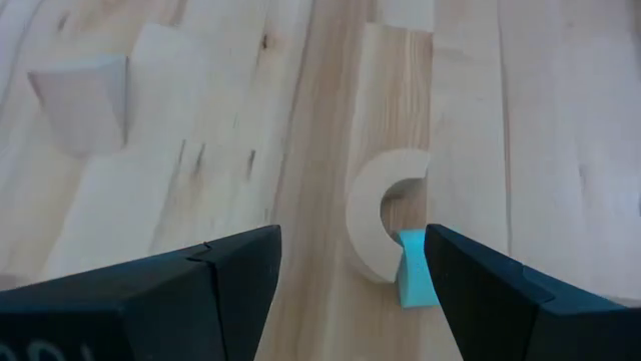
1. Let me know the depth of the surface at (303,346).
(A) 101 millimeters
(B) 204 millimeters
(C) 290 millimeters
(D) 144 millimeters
D
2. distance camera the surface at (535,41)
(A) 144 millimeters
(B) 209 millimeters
B
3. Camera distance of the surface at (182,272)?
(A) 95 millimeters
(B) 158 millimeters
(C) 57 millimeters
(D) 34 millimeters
C
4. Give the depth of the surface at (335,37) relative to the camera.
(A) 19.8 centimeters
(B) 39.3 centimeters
A
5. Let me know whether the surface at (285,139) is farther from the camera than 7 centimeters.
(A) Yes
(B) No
A
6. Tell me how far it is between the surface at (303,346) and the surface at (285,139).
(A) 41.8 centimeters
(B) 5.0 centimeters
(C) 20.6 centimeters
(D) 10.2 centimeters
D
